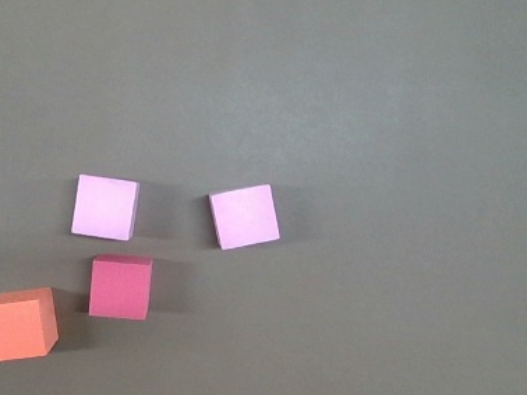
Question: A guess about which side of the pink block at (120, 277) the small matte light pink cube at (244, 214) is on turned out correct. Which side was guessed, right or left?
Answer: Right.

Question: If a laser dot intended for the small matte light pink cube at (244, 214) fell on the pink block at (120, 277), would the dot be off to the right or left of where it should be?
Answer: Left.

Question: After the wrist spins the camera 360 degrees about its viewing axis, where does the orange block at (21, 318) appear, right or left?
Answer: Left.

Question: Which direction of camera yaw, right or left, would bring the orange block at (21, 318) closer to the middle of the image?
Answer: Left.

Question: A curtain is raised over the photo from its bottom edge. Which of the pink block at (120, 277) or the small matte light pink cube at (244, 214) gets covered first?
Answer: The pink block.

